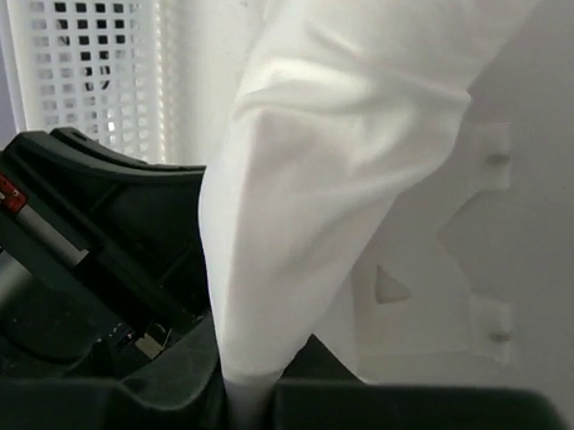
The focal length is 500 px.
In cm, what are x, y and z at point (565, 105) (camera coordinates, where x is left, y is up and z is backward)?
(-6.9, 2.7, -12.3)

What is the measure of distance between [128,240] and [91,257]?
0.68 inches

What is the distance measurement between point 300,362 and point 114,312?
0.125 meters

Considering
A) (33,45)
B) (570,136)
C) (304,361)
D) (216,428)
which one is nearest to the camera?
(216,428)

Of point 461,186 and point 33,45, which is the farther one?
point 33,45

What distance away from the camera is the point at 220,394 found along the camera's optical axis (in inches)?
2.80

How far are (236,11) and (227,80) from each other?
40 mm

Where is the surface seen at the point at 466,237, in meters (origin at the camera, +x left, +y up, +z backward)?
(-0.056, -0.007, -0.156)

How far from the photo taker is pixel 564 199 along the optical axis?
0.127 metres

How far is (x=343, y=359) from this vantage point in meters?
0.221

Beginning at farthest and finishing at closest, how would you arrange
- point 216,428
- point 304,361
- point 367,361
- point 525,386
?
point 367,361
point 525,386
point 304,361
point 216,428

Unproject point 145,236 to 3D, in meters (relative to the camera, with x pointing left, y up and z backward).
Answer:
(0.059, -0.009, -0.203)

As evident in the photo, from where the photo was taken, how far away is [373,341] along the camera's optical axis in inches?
8.14

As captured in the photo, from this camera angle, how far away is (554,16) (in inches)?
4.81

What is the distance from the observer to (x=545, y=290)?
0.441 ft

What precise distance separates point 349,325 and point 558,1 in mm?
145

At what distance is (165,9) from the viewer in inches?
14.48

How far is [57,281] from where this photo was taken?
0.184 meters

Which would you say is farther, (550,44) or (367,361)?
(367,361)

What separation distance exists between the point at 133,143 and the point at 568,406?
1.141 feet

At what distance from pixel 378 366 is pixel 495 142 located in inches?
4.28

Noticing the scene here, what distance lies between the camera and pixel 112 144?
38.4cm

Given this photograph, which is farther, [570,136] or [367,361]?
[367,361]
